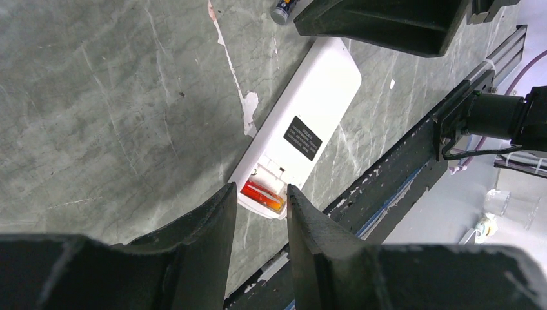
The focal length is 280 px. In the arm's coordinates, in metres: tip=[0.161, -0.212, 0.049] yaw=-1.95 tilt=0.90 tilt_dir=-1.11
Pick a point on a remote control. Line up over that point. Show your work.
Remote control: pixel (308, 109)
Where the gripper would land: (222, 170)
Offset right in the image ≈ 0.057 m
Offset up in the image ≈ 0.038 m
Image right, in the arm's axes = (cos(yaw), sin(yaw)) = (cos(-1.95), sin(-1.95)) = (-0.370, -0.929)
Image up, in the arm's axes = (-sin(yaw), cos(yaw)) = (0.929, -0.370)
Move = offset right · image right + offset up · image up = 0.057 · (-0.370, -0.929) + 0.038 · (0.929, -0.370) = (0.014, -0.067) m
New position = tip + move = (0.161, -0.212) + (0.014, -0.067) = (0.175, -0.279) m
Distance to move = √(0.014² + (-0.067)²) = 0.068 m
Already lined up (within 0.02 m)? 0.068 ≥ 0.02, so no
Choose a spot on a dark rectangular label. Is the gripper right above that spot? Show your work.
Dark rectangular label: pixel (304, 138)
Where the gripper would land: (222, 170)
Offset right in the image ≈ 0.054 m
Offset up in the image ≈ 0.018 m
Image right, in the arm's axes = (cos(yaw), sin(yaw)) = (cos(-1.95), sin(-1.95)) = (-0.370, -0.929)
Image up, in the arm's axes = (-sin(yaw), cos(yaw)) = (0.929, -0.370)
Move = offset right · image right + offset up · image up = 0.054 · (-0.370, -0.929) + 0.018 · (0.929, -0.370) = (-0.003, -0.057) m
New position = tip + move = (0.161, -0.212) + (-0.003, -0.057) = (0.158, -0.269) m
Distance to move = √((-0.003)² + (-0.057)²) = 0.057 m
Lined up (within 0.02 m)? 0.057 ≥ 0.02, so no
